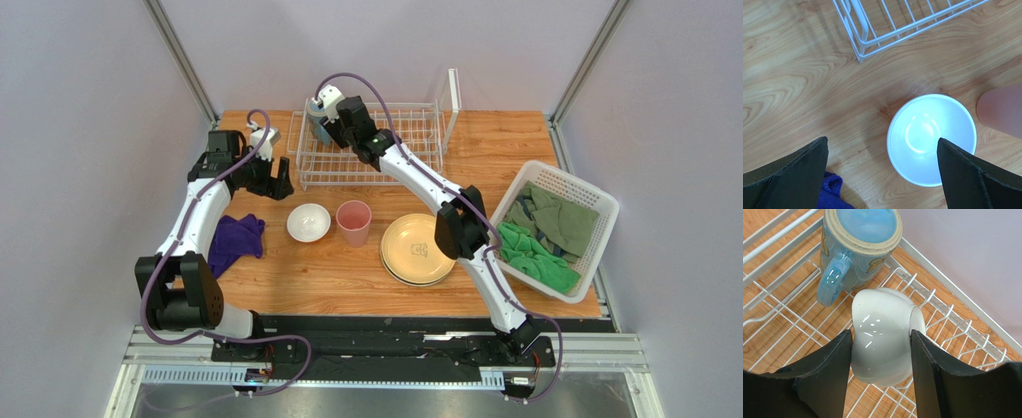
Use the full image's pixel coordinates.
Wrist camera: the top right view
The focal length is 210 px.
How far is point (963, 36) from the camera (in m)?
0.317
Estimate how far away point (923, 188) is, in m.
0.326
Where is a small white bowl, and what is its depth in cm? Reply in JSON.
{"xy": [931, 137], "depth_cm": 30.5}
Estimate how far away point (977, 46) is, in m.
0.321
